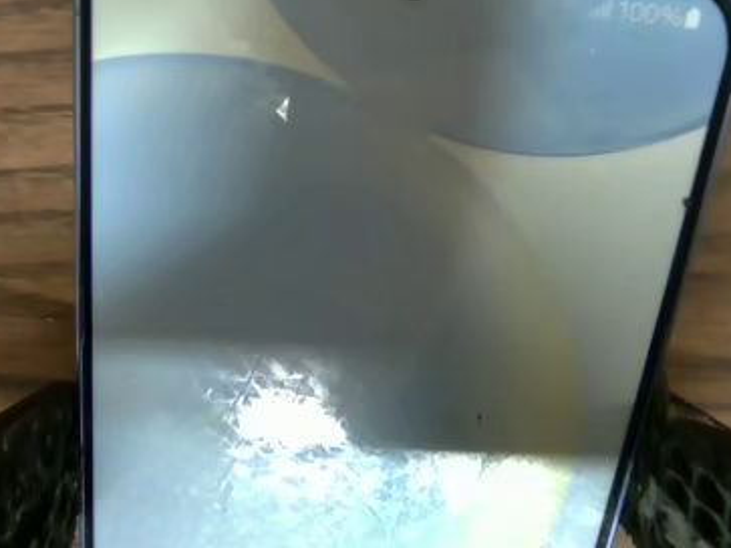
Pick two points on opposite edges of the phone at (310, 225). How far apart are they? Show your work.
Real span ≈ 7.5 cm
Edges: (79, 225), (695, 225)
Span in the image = 695 - 79 = 616 px
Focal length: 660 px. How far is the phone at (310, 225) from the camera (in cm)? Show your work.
Distance = focal length * real span / span in the image = 660 * 7.5 / 616 = 8.0 cm
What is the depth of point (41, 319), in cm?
9.1
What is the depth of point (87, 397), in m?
0.086
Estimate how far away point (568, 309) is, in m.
0.081
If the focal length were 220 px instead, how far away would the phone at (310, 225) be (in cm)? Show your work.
Distance = focal length * real span / span in the image = 220 * 7.5 / 616 = 2.7 cm
